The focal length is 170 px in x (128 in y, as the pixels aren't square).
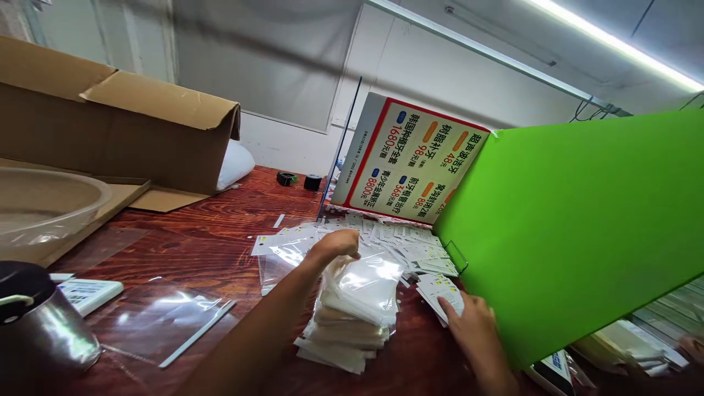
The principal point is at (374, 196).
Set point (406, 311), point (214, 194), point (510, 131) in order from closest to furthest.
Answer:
1. point (406, 311)
2. point (510, 131)
3. point (214, 194)

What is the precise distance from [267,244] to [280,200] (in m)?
0.349

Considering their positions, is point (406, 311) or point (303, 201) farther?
point (303, 201)

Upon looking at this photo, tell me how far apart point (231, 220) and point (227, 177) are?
10.39 inches

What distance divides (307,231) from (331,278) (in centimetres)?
29.5

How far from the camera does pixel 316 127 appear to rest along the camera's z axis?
1.753m

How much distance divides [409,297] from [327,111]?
2.010m

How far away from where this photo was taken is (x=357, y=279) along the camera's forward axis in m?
0.339

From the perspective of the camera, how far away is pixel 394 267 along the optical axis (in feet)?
1.354

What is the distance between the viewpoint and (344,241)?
312mm

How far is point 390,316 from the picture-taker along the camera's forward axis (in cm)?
29.2

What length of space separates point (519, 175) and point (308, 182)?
95.2cm

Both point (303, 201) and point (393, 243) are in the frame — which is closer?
point (393, 243)

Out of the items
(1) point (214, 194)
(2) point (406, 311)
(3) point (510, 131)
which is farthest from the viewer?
(1) point (214, 194)

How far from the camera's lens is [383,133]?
2.152 feet

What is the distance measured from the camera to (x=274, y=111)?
1.668 m

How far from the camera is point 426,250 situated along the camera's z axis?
0.628m

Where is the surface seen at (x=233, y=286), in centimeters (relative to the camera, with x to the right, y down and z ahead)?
(-28.8, 24.5, 35.6)

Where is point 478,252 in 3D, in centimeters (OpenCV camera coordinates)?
(33.4, 24.2, 56.1)

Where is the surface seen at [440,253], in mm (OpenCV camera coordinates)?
(244, 280, 640)

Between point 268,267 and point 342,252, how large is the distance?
0.802 feet

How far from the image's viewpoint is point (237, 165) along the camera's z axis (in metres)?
0.754
